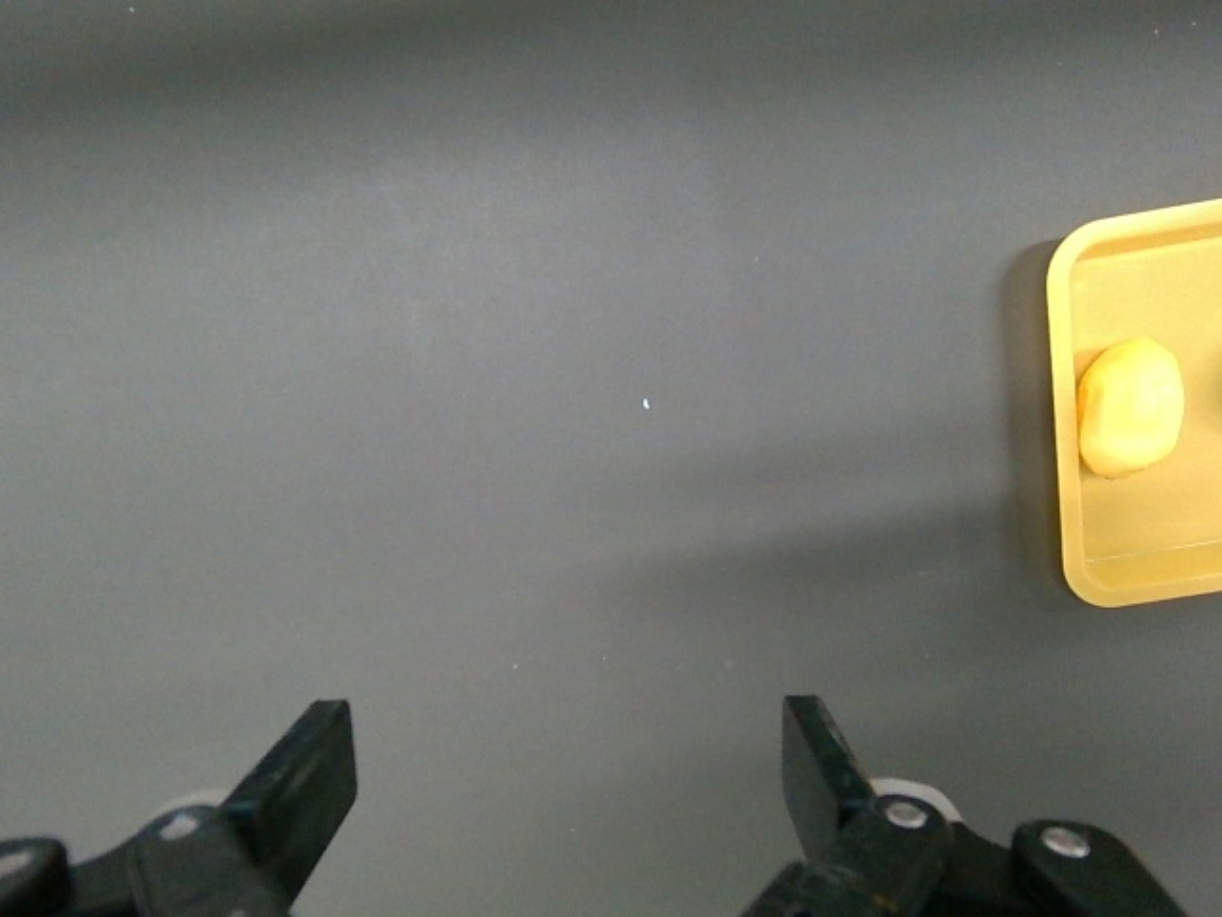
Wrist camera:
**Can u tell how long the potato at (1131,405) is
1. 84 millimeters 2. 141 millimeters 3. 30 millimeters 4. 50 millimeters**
1.

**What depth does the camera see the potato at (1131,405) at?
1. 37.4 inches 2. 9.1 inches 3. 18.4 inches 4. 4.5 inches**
3.

